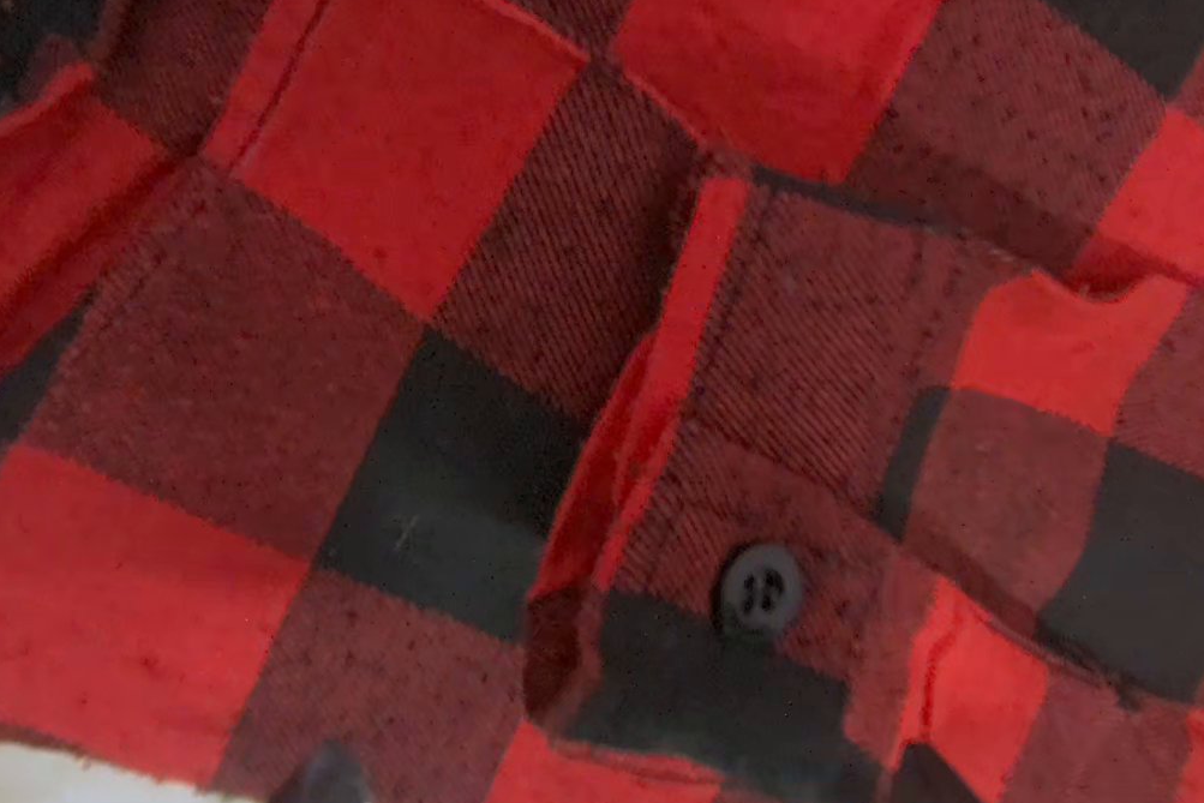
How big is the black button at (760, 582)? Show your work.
Physical span: about 1.2 cm
Edge pixels: (752, 639), (767, 541)
Span in pixels = sqrt((767 - 752)^2 + (639 - 541)^2) = 99 px
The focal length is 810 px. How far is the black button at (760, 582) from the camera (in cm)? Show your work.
Distance = focal length * physical span / span in pixels = 810 * 1.2 / 99 = 9.8 cm
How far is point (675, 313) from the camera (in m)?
0.094
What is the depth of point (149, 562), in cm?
10.5
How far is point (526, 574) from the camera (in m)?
0.113
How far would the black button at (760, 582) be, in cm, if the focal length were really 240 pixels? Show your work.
Distance = focal length * physical span / span in pixels = 240 * 1.2 / 99 = 2.9 cm
